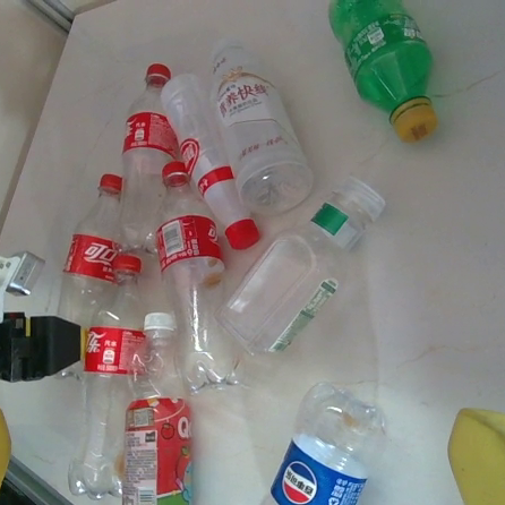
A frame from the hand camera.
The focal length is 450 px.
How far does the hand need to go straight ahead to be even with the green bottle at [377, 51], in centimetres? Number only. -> 32.0
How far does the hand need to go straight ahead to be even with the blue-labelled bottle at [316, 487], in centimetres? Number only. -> 12.7
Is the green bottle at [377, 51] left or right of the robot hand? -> right
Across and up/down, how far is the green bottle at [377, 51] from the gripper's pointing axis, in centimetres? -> right by 11.7, then up by 7.1
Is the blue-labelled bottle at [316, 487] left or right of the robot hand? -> right
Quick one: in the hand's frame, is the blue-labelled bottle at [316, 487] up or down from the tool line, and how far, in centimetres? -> down by 18.5
